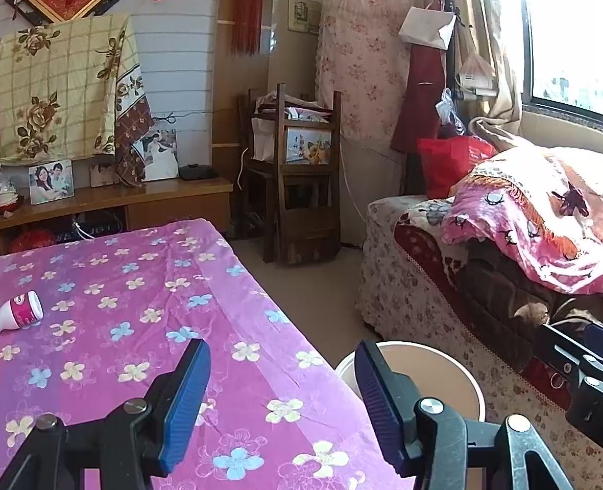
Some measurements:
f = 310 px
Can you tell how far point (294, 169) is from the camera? 1537 mm.
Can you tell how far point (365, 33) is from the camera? 1467 mm.
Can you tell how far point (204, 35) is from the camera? 1455 mm.
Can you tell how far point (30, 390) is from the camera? 246 mm.
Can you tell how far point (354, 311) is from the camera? 1280 mm.
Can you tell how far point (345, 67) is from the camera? 1577 mm.
